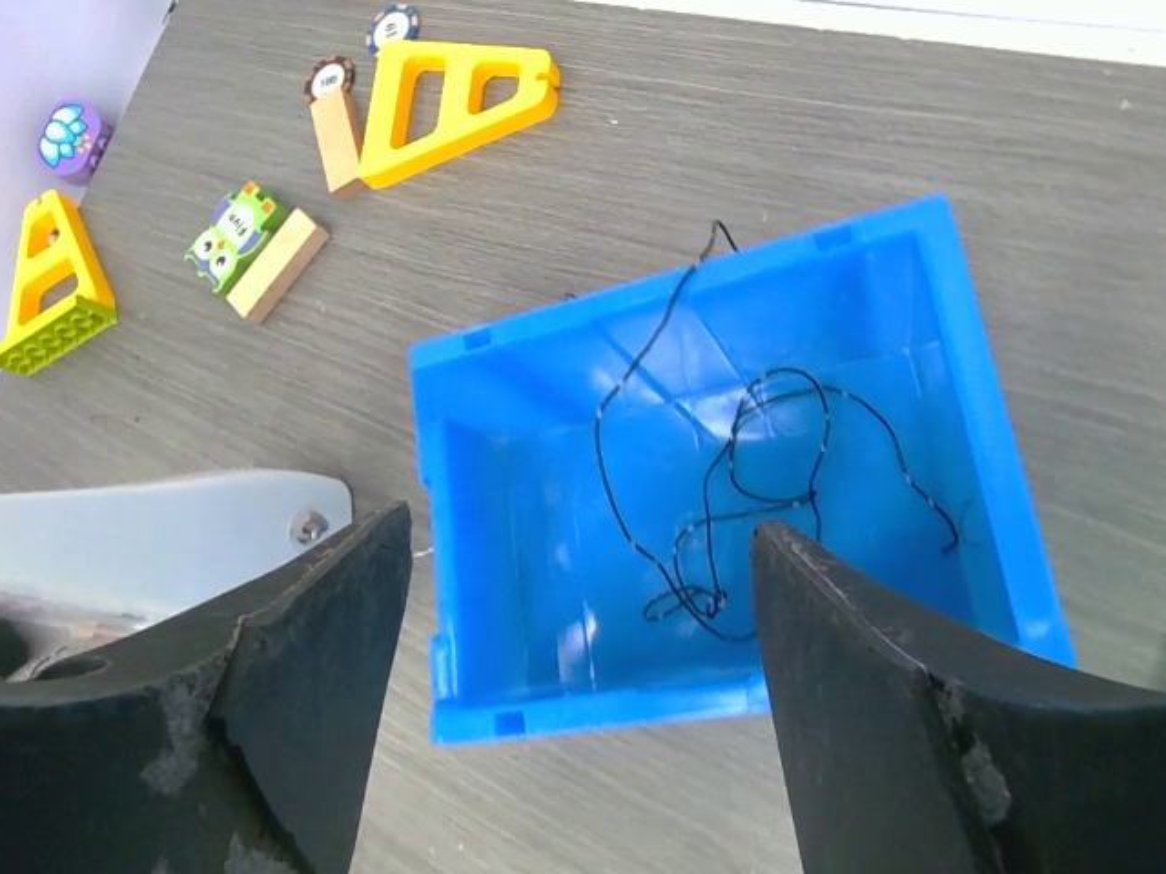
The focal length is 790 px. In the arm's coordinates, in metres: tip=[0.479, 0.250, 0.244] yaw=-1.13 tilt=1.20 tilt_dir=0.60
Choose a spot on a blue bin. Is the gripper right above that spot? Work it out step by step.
Blue bin: pixel (842, 301)
Where the gripper would land: (772, 612)
Offset right in the picture: about 0.045 m
Offset up in the picture: about 0.109 m
Picture right, in the arm's axes = (cos(yaw), sin(yaw)) = (cos(-1.13), sin(-1.13)) = (0.427, -0.904)
Picture up, in the arm's axes = (-sin(yaw), cos(yaw)) = (0.904, 0.427)
Move = offset right * picture right + offset up * picture up = 0.045 * (0.427, -0.904) + 0.109 * (0.904, 0.427) = (0.118, 0.006) m
Target = tip + move = (0.479, 0.250) + (0.118, 0.006) = (0.597, 0.256) m
Distance to move = sqrt(0.118^2 + 0.006^2) = 0.118 m
Lined up (within 0.02 m)? 0.118 >= 0.02, so no
